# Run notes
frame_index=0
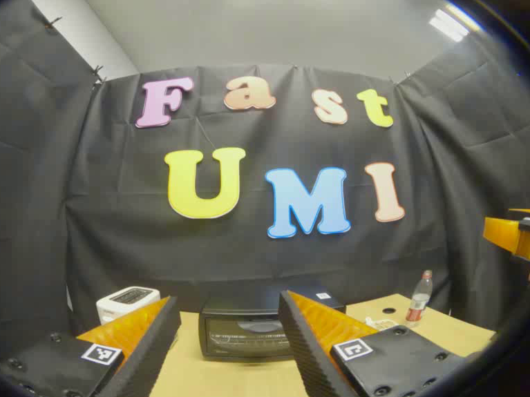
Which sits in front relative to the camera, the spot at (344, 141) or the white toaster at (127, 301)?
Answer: It's the white toaster at (127, 301).
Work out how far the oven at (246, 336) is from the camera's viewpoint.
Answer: Looks like 451 mm.
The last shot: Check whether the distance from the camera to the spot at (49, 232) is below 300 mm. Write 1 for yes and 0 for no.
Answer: 0
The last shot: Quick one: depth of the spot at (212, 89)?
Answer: It's roughly 1038 mm from the lens.
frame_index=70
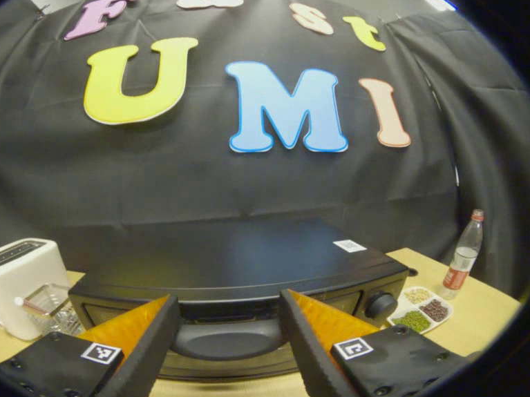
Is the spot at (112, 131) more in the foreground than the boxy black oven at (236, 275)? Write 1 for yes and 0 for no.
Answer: 0
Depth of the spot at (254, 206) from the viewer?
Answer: 576 mm or so.
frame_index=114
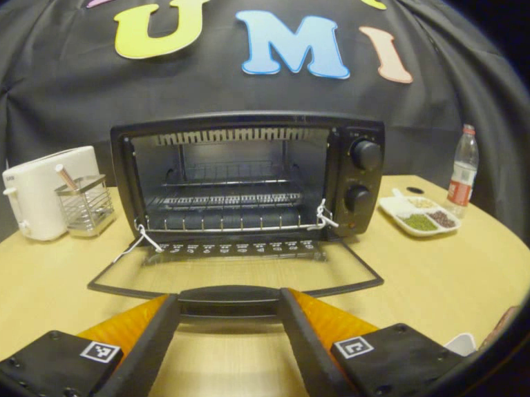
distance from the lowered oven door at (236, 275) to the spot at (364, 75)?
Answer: My estimate is 807 mm.
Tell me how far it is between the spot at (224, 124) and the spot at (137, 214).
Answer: approx 187 mm
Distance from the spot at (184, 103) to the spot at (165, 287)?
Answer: Looks like 570 mm.
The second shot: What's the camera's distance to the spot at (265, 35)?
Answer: Somewhere near 562 mm.
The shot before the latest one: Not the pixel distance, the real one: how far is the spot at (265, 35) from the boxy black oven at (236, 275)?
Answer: roughly 800 mm
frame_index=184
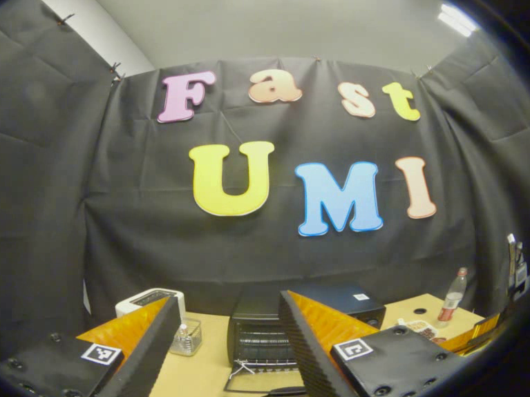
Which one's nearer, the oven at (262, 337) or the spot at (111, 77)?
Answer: The oven at (262, 337) sits closer.
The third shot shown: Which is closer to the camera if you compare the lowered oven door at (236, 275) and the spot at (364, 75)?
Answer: It looks like the lowered oven door at (236, 275) is nearer.
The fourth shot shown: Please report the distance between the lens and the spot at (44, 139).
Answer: Around 538 mm.
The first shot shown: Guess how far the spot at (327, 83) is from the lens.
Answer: Around 1144 mm.
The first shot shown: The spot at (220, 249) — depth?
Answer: Its depth is about 862 mm.
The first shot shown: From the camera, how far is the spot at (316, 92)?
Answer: Depth: 1105 mm.
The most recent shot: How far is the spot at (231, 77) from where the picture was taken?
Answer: Looks like 1024 mm.
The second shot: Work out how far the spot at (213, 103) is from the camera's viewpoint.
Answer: 528 mm, roughly.
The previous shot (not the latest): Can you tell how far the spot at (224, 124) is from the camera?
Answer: Roughly 231 mm.
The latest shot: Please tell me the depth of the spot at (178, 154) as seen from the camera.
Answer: The spot at (178, 154) sits about 890 mm away.
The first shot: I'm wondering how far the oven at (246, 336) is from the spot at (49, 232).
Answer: About 909 mm apart.
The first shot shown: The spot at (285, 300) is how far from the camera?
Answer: Looks like 144 mm.
